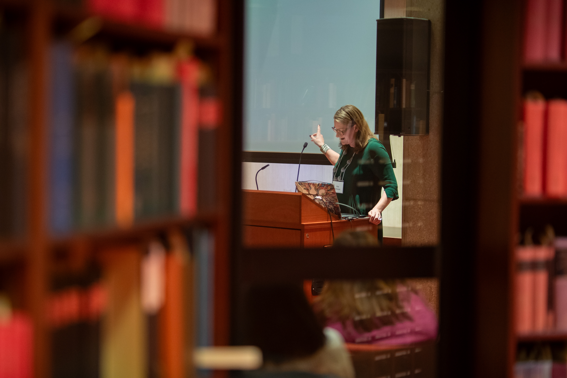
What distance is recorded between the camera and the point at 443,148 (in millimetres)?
3758

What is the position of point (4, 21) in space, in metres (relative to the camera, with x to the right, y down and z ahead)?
(-0.53, -0.32, 1.82)

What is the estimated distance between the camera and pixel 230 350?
266 centimetres

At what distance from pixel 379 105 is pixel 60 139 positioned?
2.72 meters

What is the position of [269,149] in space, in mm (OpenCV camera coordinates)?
(-67, -191, 4559)

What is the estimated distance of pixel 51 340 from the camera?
183cm

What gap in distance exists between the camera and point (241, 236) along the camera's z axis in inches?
132

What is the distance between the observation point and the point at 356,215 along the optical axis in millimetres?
4441

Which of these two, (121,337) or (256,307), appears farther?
(256,307)

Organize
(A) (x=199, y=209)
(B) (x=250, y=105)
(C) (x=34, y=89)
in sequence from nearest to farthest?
(C) (x=34, y=89), (A) (x=199, y=209), (B) (x=250, y=105)

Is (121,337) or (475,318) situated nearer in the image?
(121,337)

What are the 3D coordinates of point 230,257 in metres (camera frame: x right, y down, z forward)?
(-0.18, 0.24, 3.30)

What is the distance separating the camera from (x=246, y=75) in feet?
11.0

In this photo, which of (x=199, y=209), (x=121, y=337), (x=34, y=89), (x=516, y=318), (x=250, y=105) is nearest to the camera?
(x=34, y=89)

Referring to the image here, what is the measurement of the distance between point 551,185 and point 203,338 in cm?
151

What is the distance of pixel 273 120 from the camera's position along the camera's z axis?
14.6 feet

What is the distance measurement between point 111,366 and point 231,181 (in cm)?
130

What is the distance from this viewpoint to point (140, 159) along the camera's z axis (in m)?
2.17

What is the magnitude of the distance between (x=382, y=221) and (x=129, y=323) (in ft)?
8.22

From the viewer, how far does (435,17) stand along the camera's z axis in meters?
4.48

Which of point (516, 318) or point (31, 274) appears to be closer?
point (31, 274)

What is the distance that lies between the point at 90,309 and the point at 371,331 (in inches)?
101

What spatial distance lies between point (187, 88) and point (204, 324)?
2.13ft
